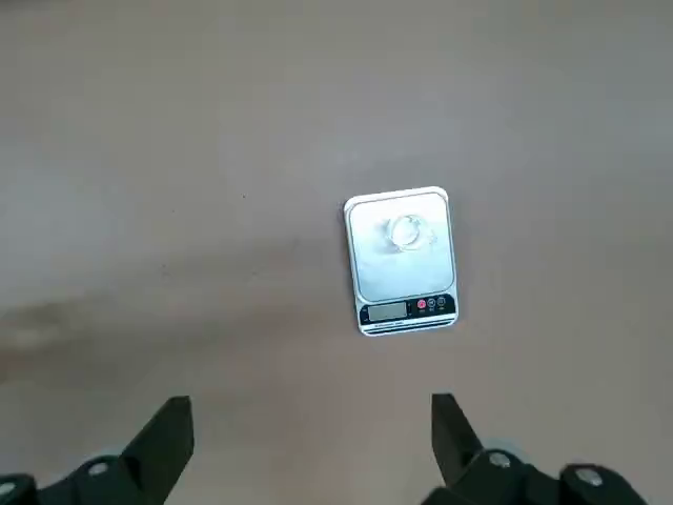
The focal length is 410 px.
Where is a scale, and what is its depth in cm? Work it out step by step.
Location: (401, 244)
Edge pixels: (394, 191), (411, 330)
Apparent size = sqrt((411 - 394)^2 + (330 - 191)^2) = 140 px
Real size ≈ 20.3 cm
Depth = focal length * real size / apparent size = 410 * 20.3 / 140 = 59.5 cm
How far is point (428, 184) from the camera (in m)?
0.59
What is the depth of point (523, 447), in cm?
64.1
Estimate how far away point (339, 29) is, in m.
0.56
